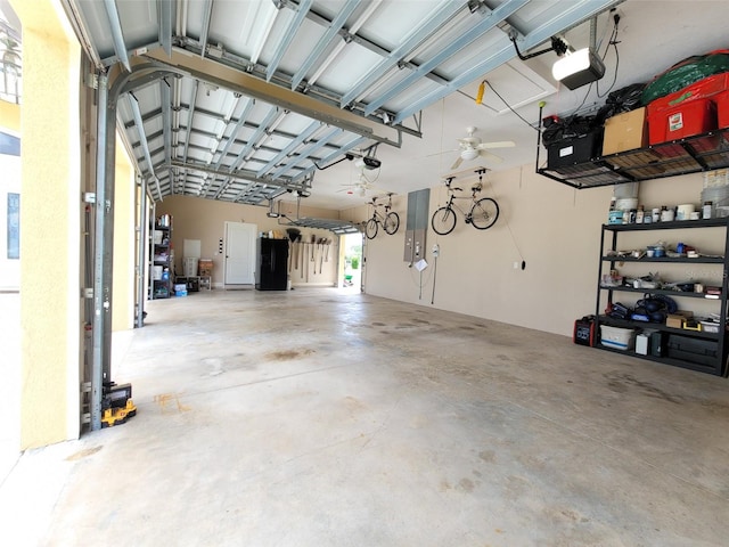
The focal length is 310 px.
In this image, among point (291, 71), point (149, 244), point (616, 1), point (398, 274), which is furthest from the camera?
point (398, 274)

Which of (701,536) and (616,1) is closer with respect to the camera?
(701,536)

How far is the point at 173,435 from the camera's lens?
1924mm

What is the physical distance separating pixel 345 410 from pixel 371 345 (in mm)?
1806

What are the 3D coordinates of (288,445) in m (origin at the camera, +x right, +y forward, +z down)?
(-0.46, 1.87, 1.05)

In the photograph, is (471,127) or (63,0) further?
(471,127)

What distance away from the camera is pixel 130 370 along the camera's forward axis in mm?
2906

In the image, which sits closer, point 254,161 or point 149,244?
point 254,161

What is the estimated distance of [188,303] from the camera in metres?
6.82

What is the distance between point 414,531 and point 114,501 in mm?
1348

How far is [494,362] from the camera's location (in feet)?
11.9

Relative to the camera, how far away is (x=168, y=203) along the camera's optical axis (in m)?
9.16

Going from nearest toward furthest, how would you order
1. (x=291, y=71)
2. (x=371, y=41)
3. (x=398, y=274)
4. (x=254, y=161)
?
(x=371, y=41) < (x=291, y=71) < (x=254, y=161) < (x=398, y=274)

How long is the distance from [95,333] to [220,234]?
28.3 feet

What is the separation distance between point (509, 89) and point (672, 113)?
1.55 meters

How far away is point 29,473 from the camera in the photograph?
154 centimetres

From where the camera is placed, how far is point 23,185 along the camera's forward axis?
1.60m

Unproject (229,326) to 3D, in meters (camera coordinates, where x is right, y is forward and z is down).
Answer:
(-2.13, 4.82, 0.84)

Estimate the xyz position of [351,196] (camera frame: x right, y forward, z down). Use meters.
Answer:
(-0.40, 9.25, -2.33)

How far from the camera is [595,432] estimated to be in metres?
2.15

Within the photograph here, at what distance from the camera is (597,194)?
4.90 metres

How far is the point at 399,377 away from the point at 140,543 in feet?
7.19

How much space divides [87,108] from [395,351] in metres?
3.53
